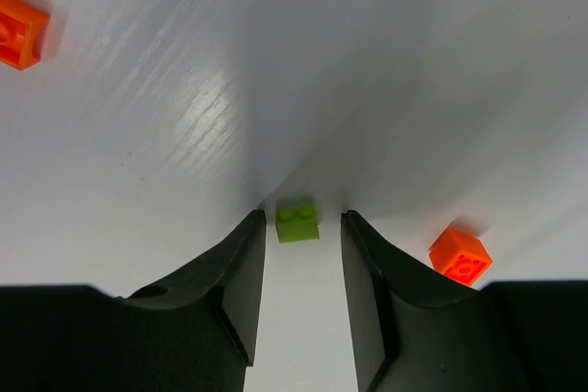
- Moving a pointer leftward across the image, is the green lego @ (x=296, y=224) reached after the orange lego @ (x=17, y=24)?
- no
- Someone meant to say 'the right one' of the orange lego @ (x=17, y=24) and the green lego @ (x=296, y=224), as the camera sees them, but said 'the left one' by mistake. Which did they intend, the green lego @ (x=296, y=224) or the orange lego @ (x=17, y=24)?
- the green lego
